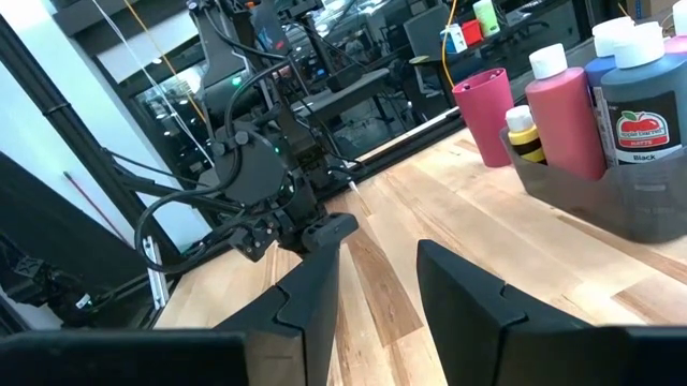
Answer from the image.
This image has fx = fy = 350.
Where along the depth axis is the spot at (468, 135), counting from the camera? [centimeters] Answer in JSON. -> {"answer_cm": 71.0}
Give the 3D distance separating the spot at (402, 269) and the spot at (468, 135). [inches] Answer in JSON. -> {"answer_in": 15.8}
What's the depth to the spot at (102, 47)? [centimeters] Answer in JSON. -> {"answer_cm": 343.3}
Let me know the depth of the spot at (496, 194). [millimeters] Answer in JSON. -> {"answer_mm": 468}
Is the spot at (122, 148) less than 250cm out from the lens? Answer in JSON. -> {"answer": false}
